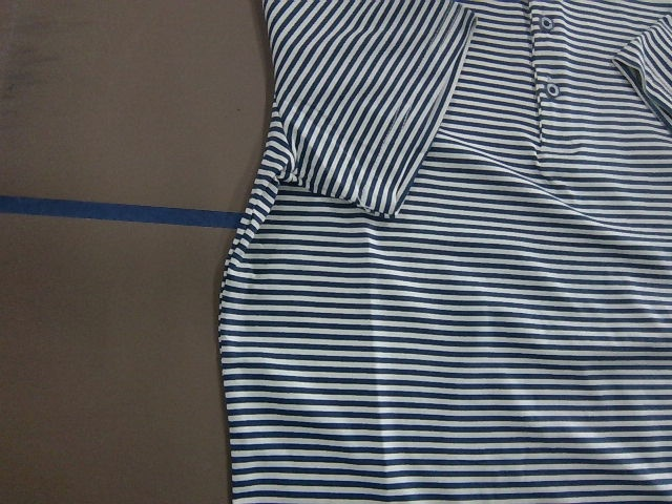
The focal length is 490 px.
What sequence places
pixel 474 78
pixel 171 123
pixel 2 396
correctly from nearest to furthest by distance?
1. pixel 2 396
2. pixel 171 123
3. pixel 474 78

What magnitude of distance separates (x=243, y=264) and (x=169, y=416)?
0.092 metres

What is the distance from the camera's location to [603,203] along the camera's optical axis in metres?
0.326

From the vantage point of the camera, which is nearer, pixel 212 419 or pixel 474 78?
pixel 212 419

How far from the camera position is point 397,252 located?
30.1cm

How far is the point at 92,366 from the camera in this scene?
0.860 ft

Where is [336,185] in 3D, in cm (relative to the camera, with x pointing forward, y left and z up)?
(30.0, 0.0, 4.3)

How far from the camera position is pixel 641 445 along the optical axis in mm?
298

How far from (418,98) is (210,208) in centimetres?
15.3

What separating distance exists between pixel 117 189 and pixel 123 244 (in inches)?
1.30

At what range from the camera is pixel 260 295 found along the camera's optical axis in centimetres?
28.3

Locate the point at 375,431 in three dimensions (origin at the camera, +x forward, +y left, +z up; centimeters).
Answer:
(27.5, -2.2, -9.9)

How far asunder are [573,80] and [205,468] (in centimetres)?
34.5

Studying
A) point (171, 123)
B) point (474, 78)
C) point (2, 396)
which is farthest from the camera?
point (474, 78)

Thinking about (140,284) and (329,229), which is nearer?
(140,284)

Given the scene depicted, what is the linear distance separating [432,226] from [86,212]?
205mm

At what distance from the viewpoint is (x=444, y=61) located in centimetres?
33.1

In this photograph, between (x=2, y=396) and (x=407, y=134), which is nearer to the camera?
(x=2, y=396)

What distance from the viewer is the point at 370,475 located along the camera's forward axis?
0.890ft

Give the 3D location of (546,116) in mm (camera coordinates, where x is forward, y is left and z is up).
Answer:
(332, -143, 95)

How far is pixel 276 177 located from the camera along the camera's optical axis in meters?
0.291

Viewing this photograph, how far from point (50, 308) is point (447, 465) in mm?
238

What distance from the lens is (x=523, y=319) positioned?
301 millimetres
